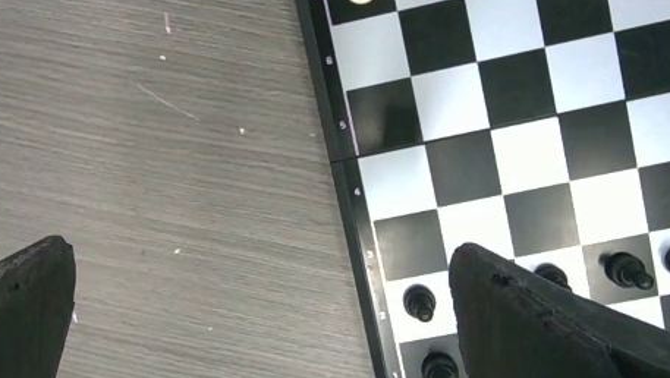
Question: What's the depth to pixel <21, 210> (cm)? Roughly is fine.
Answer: roughly 33 cm

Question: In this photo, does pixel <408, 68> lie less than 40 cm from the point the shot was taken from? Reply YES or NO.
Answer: YES

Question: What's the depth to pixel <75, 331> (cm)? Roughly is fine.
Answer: roughly 34 cm

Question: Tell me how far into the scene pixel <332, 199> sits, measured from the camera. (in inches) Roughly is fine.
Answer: roughly 13 in

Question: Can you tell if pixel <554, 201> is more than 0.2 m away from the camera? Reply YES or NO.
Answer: YES

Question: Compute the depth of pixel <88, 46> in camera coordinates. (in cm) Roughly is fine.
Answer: roughly 32 cm

